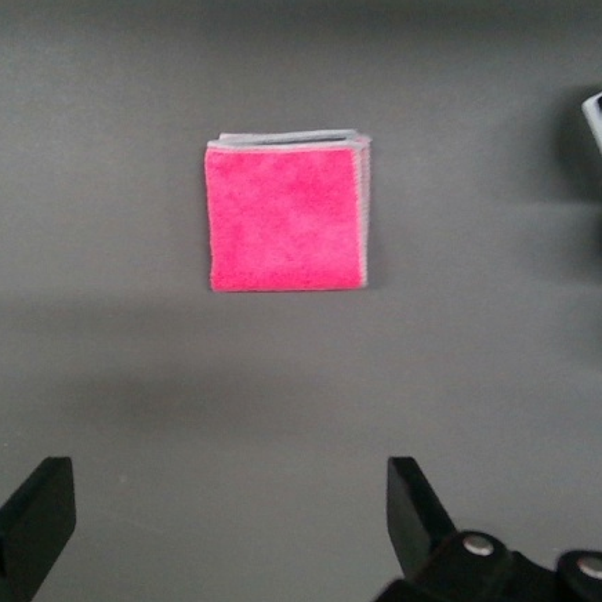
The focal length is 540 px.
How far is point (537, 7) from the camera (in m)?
0.382
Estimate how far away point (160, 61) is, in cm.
41.0
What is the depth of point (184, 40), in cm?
40.6
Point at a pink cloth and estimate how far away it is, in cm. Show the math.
Position in the image: (289, 220)
Endpoints: (207, 212), (368, 209)
Apparent size = sqrt((368 - 207)**2 + (212 - 209)**2) = 161 px
True size ~ 12.3 cm
Depth = focal length * true size / apparent size = 540 * 12.3 / 161 = 41.3 cm
